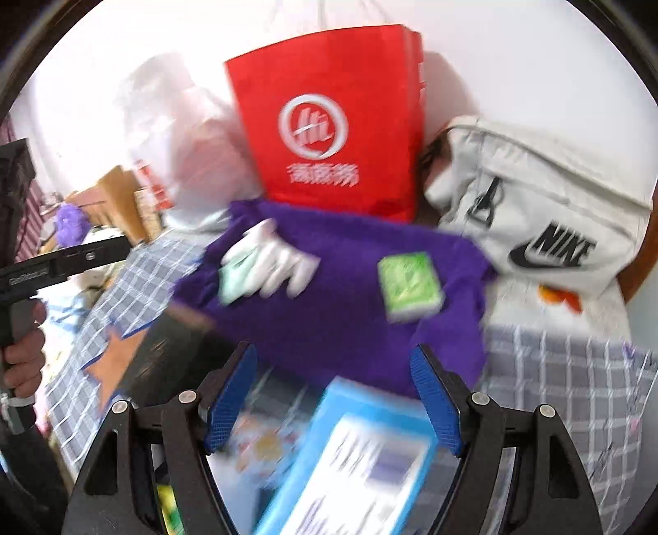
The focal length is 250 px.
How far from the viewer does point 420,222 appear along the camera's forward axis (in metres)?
0.356

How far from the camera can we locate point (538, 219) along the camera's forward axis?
0.204 metres

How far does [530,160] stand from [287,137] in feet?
0.952

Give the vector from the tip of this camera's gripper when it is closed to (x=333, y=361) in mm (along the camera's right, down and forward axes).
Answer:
(-2, 43, 111)

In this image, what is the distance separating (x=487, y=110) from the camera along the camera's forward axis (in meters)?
0.248

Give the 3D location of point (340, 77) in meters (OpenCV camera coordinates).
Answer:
(0.006, -0.209, 0.200)

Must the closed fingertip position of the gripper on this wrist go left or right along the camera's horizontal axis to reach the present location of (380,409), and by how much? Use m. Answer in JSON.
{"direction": "right", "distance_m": 0.030}

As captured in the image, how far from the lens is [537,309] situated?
23.8 cm

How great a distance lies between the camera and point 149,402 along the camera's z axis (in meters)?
0.168

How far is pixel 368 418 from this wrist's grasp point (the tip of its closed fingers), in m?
0.065

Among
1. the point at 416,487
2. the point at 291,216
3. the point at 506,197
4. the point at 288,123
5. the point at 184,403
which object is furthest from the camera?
the point at 291,216

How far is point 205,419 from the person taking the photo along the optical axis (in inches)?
2.41

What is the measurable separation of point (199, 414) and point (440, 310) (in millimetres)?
229

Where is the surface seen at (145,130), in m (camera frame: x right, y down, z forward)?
(-0.274, -0.217, 0.241)

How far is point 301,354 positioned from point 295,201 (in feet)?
0.753

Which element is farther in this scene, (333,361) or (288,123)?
(288,123)

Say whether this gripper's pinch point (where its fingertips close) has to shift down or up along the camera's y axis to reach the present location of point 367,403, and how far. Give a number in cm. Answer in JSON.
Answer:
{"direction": "down", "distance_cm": 4.9}

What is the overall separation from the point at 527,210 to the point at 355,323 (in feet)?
0.754

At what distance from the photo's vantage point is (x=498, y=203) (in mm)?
231

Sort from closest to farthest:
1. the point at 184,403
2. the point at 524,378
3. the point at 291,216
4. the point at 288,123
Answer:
the point at 184,403 < the point at 524,378 < the point at 288,123 < the point at 291,216

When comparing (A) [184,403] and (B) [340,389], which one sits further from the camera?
(B) [340,389]

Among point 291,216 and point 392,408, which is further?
point 291,216

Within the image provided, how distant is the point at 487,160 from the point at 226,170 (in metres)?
0.362

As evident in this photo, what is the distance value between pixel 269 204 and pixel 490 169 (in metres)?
0.313

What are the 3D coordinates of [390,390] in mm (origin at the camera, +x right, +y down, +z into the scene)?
(49, 97, 204)

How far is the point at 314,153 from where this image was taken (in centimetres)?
28.8

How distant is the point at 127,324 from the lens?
30.7cm
